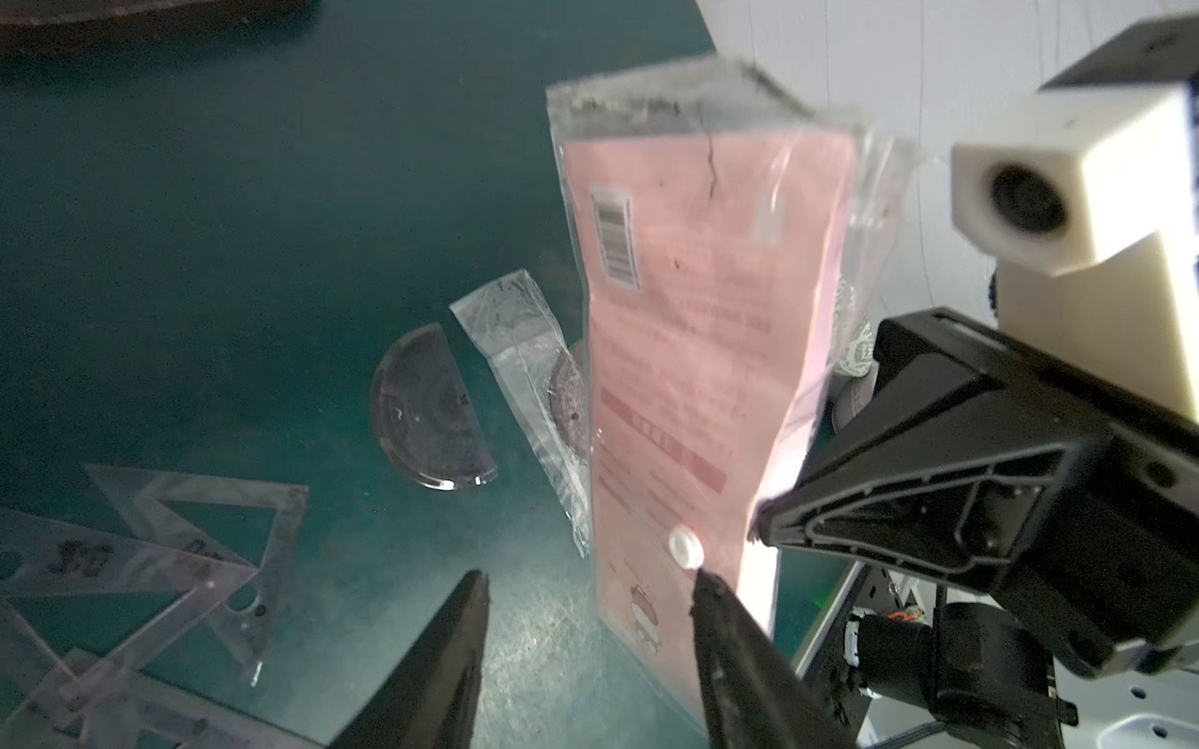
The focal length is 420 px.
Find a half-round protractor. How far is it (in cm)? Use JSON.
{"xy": [422, 414], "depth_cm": 24.7}
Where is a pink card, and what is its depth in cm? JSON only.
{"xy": [709, 222], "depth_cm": 9.4}
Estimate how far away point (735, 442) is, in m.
0.111
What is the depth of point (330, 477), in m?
0.215
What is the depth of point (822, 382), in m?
0.099
